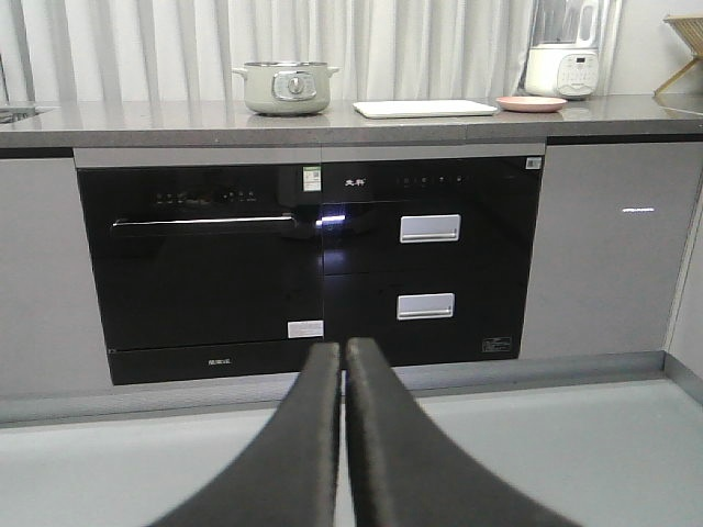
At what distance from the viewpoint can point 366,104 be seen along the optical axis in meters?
1.631

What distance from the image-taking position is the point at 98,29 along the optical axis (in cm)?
179.7

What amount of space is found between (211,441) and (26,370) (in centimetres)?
52.2

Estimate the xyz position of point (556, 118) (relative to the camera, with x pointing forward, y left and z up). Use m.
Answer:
(1.426, -0.568, 0.322)

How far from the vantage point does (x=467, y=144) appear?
1.382 meters

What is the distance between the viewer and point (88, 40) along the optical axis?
177.8 centimetres

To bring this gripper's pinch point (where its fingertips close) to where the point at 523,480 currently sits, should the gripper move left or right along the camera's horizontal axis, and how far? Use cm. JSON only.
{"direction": "right", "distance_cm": 44.7}

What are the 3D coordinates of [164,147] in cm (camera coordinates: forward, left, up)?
(129.6, 41.4, 22.3)

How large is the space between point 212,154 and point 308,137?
0.234 m

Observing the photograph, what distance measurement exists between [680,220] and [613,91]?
0.688 metres

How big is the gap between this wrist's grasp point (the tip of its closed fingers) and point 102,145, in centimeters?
130.4

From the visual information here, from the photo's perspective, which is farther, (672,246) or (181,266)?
(672,246)

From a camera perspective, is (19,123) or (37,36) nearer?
(19,123)

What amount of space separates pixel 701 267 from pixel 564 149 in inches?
21.09

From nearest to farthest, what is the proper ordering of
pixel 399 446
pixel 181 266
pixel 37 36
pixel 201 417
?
pixel 399 446 → pixel 181 266 → pixel 201 417 → pixel 37 36

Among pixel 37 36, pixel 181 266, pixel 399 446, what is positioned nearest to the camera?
pixel 399 446

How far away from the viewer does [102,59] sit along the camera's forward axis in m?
1.829

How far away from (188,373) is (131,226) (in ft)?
1.483

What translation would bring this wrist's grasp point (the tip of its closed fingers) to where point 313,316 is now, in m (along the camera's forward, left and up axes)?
(1.384, 0.069, -0.180)

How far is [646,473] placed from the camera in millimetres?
1339

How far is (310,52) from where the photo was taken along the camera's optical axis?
1.841 meters

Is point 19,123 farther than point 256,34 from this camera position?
No

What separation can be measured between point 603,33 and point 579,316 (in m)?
1.017

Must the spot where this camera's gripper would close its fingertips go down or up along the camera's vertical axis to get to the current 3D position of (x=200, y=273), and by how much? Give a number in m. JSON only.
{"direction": "down", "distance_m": 0.055}

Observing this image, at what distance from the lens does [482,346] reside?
1613mm

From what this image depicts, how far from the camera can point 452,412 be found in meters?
1.566

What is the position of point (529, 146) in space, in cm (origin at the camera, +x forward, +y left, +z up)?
(140.3, -49.2, 24.4)
